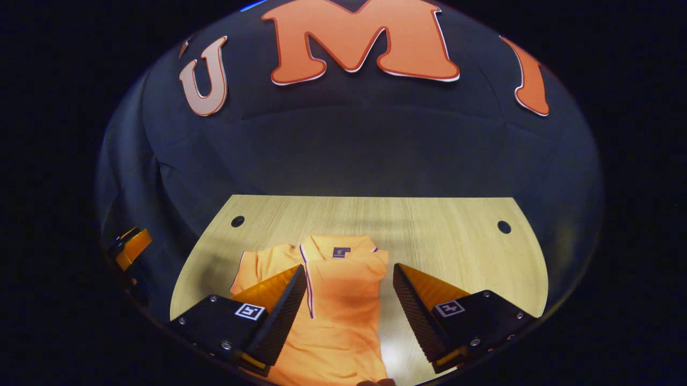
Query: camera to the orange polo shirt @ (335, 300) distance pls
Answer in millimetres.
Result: 283 mm.
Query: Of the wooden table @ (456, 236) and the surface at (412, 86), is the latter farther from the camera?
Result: No.
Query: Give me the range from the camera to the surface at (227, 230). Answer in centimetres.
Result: 45.8 cm.
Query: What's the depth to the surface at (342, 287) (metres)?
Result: 0.307 m.
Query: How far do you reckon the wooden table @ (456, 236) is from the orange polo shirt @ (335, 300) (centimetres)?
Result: 33.6 cm.
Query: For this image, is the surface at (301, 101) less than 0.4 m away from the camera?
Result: Yes.
